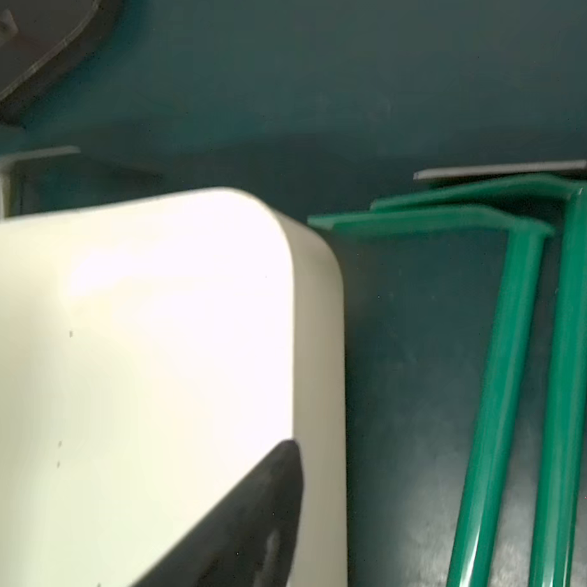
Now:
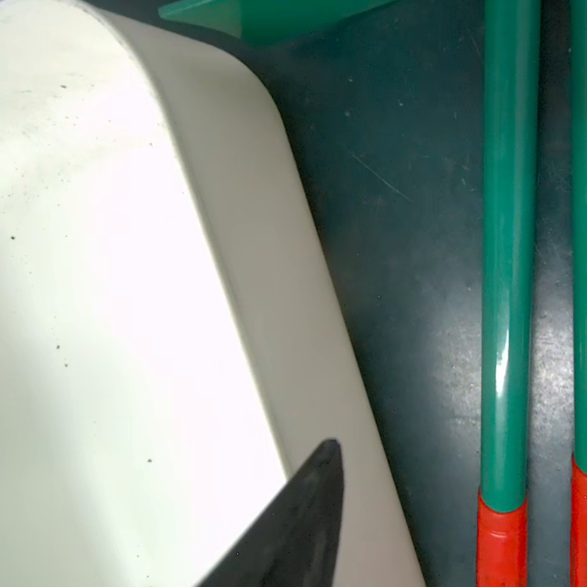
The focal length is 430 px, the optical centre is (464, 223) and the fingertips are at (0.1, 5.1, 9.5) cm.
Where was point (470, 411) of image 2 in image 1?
[434, 576]
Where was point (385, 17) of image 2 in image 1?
[434, 238]
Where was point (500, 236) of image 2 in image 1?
[491, 411]
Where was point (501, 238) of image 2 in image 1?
[491, 413]
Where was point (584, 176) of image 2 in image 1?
[557, 379]
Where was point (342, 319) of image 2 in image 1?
[345, 463]
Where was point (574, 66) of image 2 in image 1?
[558, 301]
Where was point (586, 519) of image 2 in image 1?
out of view
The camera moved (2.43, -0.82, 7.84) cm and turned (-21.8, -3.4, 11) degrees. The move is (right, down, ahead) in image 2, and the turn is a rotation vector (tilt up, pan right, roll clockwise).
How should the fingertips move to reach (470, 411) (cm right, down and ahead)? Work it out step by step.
In image 1: (434, 576)
Lens distortion: small, but non-square pixels can throw off triangulation
Depth: about 22.7 cm
Right of the camera: about 0.3 cm
Down from the camera: about 9.3 cm
Offset = (right, down, depth) - fingertips = (0.3, 9.3, 22.7) - (0.1, 5.1, 9.5) = (0.2, 4.2, 13.2) cm
Would the fingertips close on that exact spot? no
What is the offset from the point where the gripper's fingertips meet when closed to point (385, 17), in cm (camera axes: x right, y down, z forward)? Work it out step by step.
In image 1: (434, 238)
Lens distortion: small
With the camera's turn undone = (434, 238) rotated by (21.8, 3.4, -11) degrees = (446, 73)
Disparity in x = 446 - 385 = 61 px
Pixels from centre = 446 - 464 = -18 px
Depth = (focal length * move right - pixels from centre * move ahead) / disparity = (430 * 2.43 - (-18) * 7.84) / 61 = (1044.9 - (-141.12)) / 61 = 1186.02 / 61 = 19.4 cm
Right of the camera: about -3.6 cm
Down from the camera: about -8.6 cm
Offset = (right, down, depth) - fingertips = (-3.6, -8.6, 19.4) - (0.1, 5.1, 9.5) = (-3.7, -13.7, 9.9) cm
Would the fingertips close on that exact spot? no
